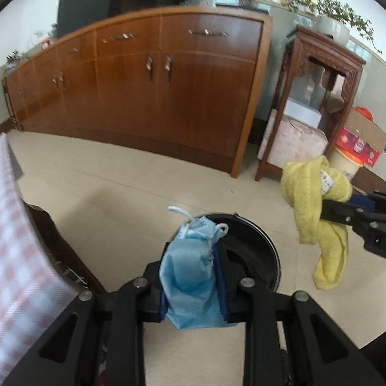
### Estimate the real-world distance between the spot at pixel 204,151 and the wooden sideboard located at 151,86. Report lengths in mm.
Roughly 401 millimetres in a straight line.

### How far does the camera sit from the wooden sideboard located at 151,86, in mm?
The depth is 697 millimetres.

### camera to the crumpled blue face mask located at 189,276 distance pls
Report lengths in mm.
That's 79 millimetres.

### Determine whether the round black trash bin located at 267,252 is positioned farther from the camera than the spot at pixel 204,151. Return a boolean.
False

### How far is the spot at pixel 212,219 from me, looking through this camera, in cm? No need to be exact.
It's 41 centimetres away.

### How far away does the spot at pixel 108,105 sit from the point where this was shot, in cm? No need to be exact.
The camera is 83 centimetres from the spot at pixel 108,105.

